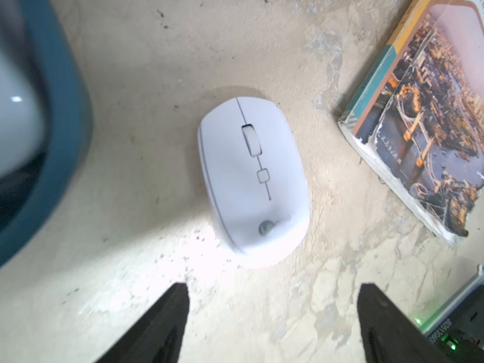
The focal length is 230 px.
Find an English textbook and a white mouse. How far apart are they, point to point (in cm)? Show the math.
English textbook: at (457, 106), depth ~ 21.3 cm
White mouse: at (253, 181), depth ~ 12.5 cm
Difference in the image plane ~ 19.0 cm
Depth difference = 21.3 - 12.5 = 8.8 cm
Total distance = sqrt(difference in the image plane**2 + depth difference**2) = sqrt(19.0**2 + 8.8**2) = 20.9 cm
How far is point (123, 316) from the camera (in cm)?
12.6
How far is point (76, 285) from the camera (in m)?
0.115
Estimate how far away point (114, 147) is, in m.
0.115
